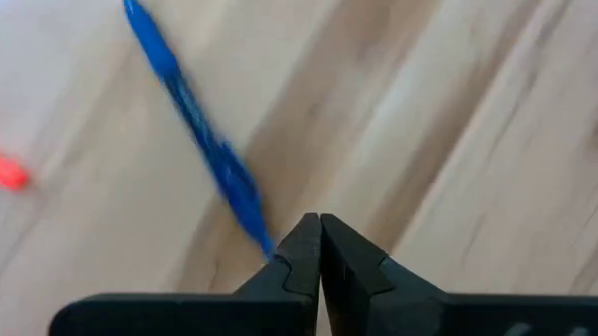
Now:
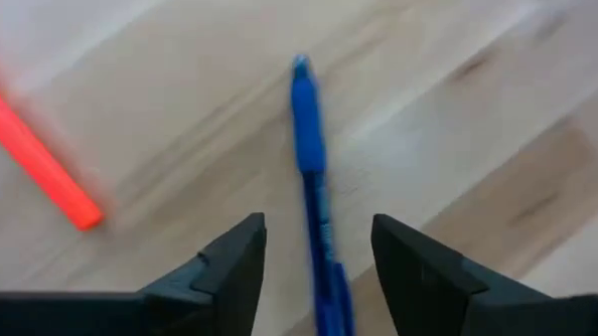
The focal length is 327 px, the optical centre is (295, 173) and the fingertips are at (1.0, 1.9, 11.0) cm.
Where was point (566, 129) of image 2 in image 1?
out of view
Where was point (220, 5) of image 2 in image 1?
out of view
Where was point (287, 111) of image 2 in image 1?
[134, 41]
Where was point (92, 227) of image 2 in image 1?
[24, 188]
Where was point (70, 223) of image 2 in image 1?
[4, 189]
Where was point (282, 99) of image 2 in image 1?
[127, 31]
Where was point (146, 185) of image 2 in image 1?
[52, 142]
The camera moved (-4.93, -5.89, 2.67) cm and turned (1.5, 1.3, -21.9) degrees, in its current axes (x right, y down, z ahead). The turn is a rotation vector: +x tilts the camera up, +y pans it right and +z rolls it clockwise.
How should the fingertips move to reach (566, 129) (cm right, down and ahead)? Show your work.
Match in image 1: out of view, so can't triangulate
Estimated depth: about 13.9 cm
Right of the camera: about 11.7 cm
Down from the camera: about -1.9 cm
From the fingertips = (right, down, depth) - fingertips = (11.7, -1.9, 13.9) - (1.0, 1.9, 11.0) = (10.7, -3.8, 2.9) cm
Between the fingers? no
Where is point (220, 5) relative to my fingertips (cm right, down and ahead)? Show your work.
Match in image 1: out of view, so can't triangulate
Estimated depth: about 12.8 cm
Right of the camera = (x - centre x) * depth / focal length = (220 - 295) * 12.8 / 327 = -2.9 cm
Down from the camera = (y - centre y) * depth / focal length = (5 - 173) * 12.8 / 327 = -6.6 cm
From the fingertips = (right, down, depth) - fingertips = (-2.9, -6.6, 12.8) - (1.0, 1.9, 11.0) = (-3.9, -8.5, 1.8) cm
Between the fingers? no
